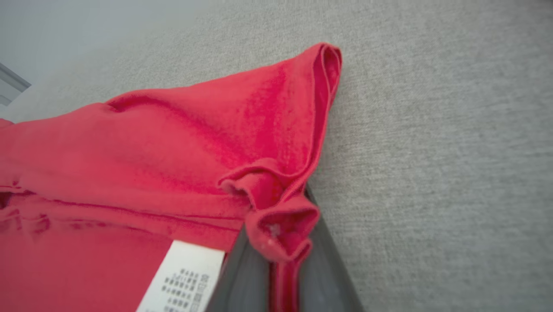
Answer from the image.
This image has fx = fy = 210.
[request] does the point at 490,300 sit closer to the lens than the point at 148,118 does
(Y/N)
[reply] Y
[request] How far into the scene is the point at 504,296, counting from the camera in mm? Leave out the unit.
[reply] 61
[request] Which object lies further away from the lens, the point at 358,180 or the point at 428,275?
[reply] point at 358,180
